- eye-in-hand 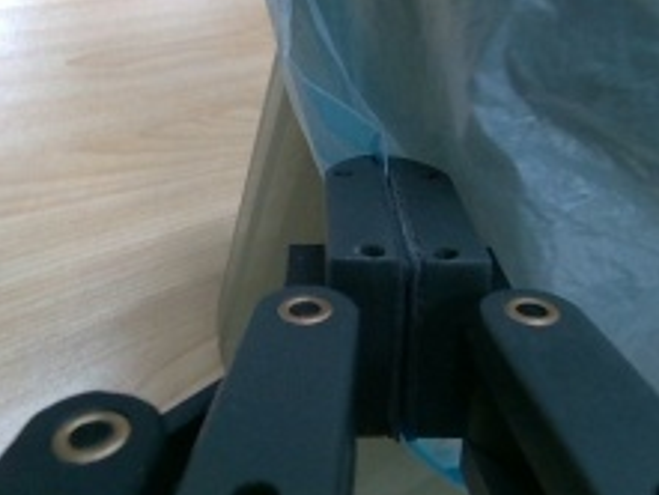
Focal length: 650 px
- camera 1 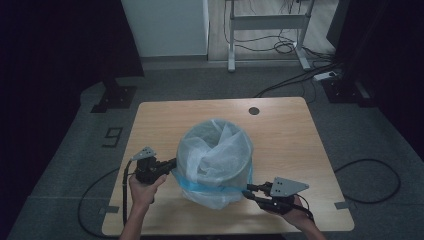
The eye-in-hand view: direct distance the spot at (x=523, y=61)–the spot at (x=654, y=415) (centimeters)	6.4
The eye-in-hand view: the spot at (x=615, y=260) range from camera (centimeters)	11.1
